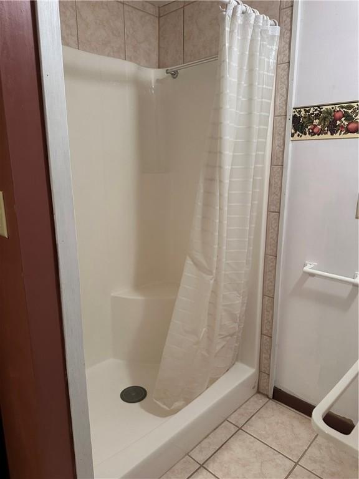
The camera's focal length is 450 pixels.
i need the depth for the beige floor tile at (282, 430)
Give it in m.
approx. 1.75 m
